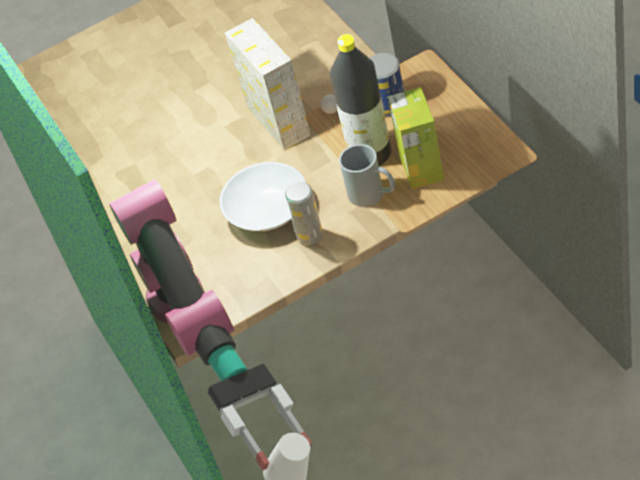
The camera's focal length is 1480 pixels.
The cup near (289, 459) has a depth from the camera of 239 centimetres.
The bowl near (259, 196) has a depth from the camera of 298 centimetres.
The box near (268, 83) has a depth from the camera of 291 centimetres.
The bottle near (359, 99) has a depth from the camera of 283 centimetres.
